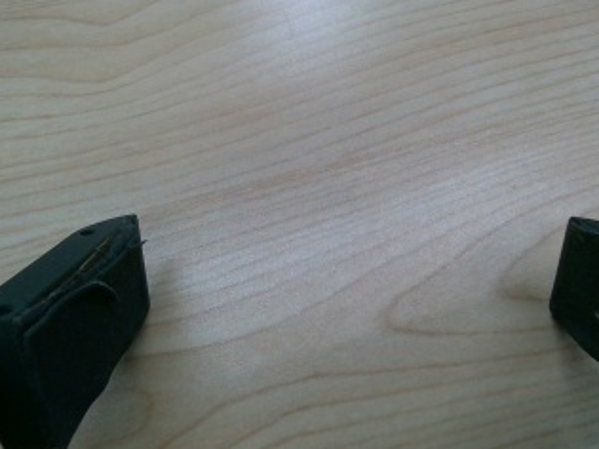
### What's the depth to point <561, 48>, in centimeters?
It's about 12.7 cm away.

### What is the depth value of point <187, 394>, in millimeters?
It's 88 mm away.

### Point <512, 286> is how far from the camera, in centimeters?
Maybe 9.6 cm.

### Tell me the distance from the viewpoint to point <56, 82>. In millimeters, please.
It's 124 mm away.

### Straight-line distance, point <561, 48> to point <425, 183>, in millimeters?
About 69 mm.

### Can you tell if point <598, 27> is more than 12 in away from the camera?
no

